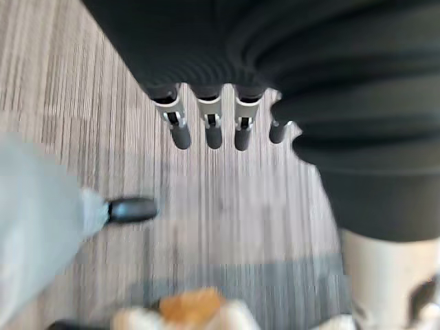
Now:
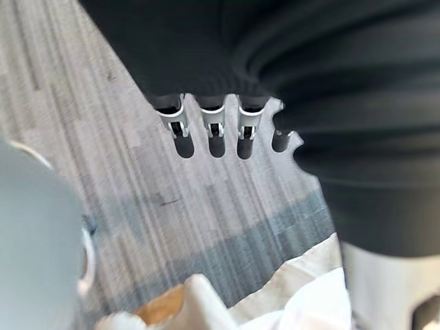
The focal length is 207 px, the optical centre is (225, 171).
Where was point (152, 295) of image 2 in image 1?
[186, 289]
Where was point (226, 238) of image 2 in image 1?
[267, 261]
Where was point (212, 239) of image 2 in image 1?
[253, 257]
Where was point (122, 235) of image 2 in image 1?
[178, 224]
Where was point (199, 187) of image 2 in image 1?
[256, 204]
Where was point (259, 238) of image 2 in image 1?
[298, 274]
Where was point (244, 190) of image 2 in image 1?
[298, 220]
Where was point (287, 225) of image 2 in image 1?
[330, 272]
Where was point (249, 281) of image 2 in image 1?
[276, 311]
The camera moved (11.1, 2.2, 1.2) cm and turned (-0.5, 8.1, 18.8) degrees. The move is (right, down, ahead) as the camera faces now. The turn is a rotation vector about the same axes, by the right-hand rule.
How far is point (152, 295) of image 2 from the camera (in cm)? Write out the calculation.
Match in image 1: (186, 289)
Lens distortion: small
With the camera's turn undone = (186, 289) rotated by (0.5, -8.1, -18.8) degrees = (197, 301)
Shift in x = 197 - 152 = 45 px
Pixels from centre = 197 - 225 = -28 px
Depth = (focal length × move right - pixels from centre × move ahead) / shift = (207 × 11.1 - (-28) × 1.2) / 45 = (2297.7 - (-33.6)) / 45 = 2331.3 / 45 = 51.8 cm
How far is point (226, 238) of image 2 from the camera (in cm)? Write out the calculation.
Match in image 1: (267, 261)
Lens distortion: small
With the camera's turn undone = (267, 261) rotated by (0.5, -8.1, -18.8) degrees = (263, 243)
Shift in x = 263 - 226 = 37 px
Pixels from centre = 263 - 225 = 38 px
Depth = (focal length × move right - pixels from centre × move ahead) / shift = (207 × 11.1 - 38 × 1.2) / 37 = (2297.7 - 45.6) / 37 = 2252.1 / 37 = 60.9 cm
